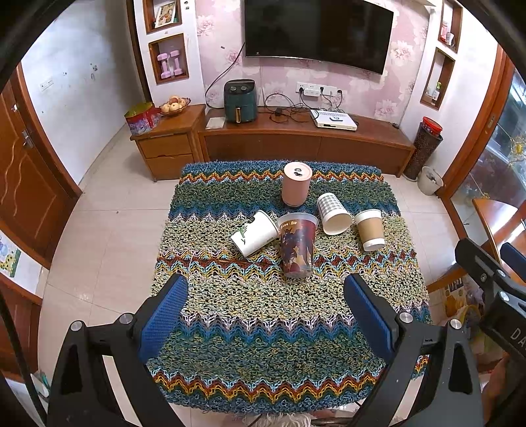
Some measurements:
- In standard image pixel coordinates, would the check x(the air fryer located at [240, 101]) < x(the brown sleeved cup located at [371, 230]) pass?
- Yes.
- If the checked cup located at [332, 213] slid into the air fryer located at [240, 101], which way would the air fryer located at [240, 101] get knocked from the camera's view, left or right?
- Left.
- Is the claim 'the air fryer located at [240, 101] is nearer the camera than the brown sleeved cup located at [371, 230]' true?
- No.
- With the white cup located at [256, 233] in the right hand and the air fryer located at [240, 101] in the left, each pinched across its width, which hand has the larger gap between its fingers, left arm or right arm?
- Left arm.
